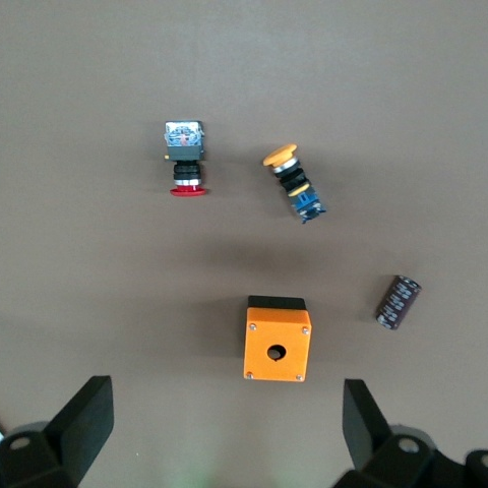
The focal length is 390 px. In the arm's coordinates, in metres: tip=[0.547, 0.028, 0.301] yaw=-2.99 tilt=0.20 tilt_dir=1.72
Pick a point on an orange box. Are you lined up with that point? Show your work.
Orange box: at (279, 325)
Spot straight below the gripper: (245, 213)
Gap right in the image ~ 0.036 m
Gap up in the image ~ -0.115 m
Image right, in the arm's axes = (cos(yaw), sin(yaw)) = (cos(-2.99), sin(-2.99)) = (-0.989, -0.151)
Image up, in the arm's axes = (-sin(yaw), cos(yaw)) = (0.151, -0.989)
Move = gap right * image right + gap up * image up = 0.036 * (-0.989, -0.151) + (-0.115) * (0.151, -0.989) = (-0.053, 0.108) m
Target = tip + move = (0.547, 0.028) + (-0.053, 0.108) = (0.494, 0.136) m
Distance to move = sqrt((-0.053)**2 + 0.108**2) = 0.120 m
Lined up (within 0.02 m)? 0.120 >= 0.02, so no
